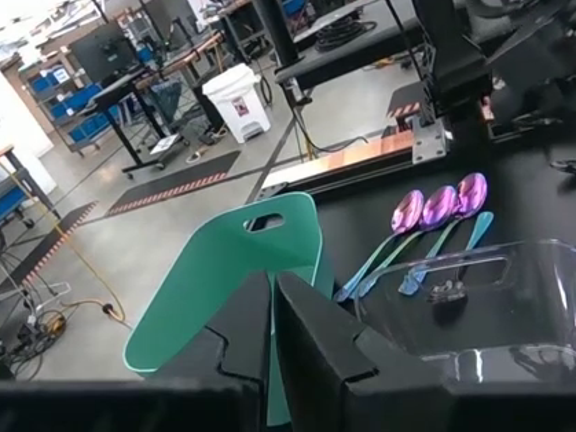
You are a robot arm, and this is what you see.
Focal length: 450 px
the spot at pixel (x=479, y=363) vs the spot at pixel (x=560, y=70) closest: The spot at pixel (x=560, y=70)
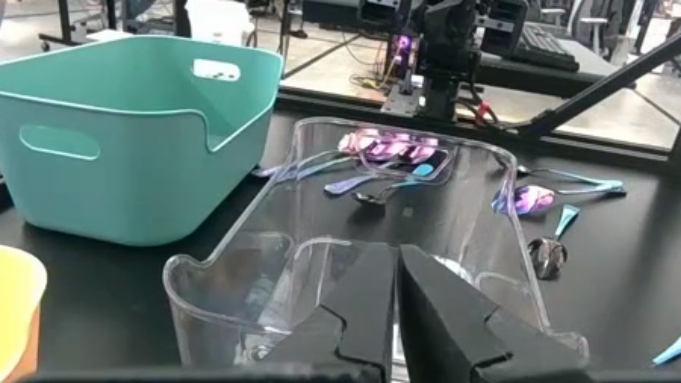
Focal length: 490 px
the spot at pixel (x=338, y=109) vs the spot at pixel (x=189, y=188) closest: The spot at pixel (x=189, y=188)
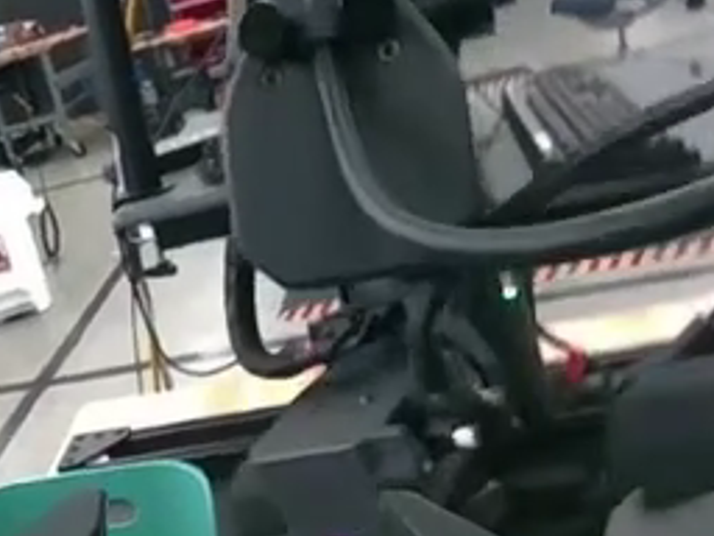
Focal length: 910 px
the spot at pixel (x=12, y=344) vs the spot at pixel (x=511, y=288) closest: The spot at pixel (x=511, y=288)
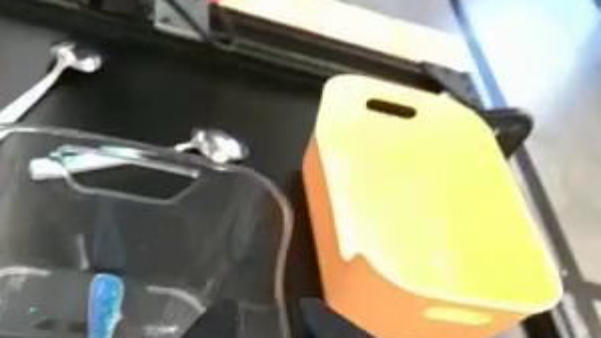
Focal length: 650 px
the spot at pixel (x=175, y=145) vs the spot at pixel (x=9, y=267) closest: The spot at pixel (x=9, y=267)
